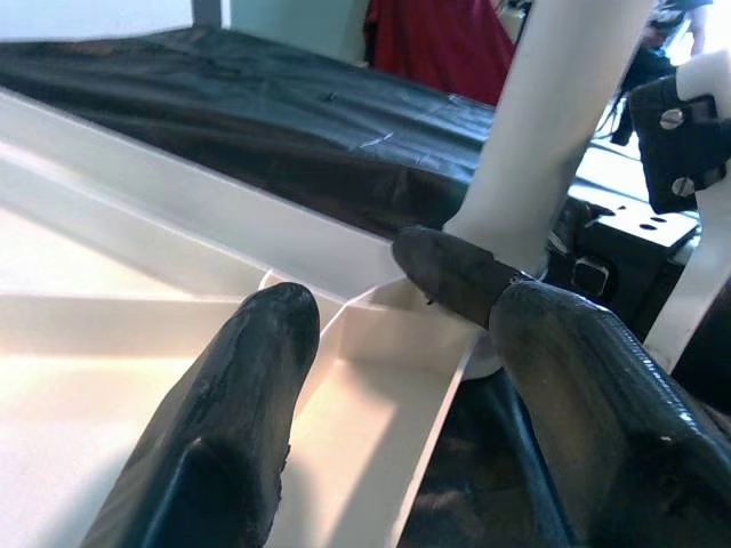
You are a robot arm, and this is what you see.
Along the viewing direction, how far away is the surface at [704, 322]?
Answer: 13 centimeters
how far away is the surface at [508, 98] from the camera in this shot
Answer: 15 centimeters
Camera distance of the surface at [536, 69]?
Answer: 14 centimeters
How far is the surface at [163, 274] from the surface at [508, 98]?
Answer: 15 centimeters
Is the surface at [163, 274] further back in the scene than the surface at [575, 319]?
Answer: yes
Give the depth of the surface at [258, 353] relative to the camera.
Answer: 7 centimeters
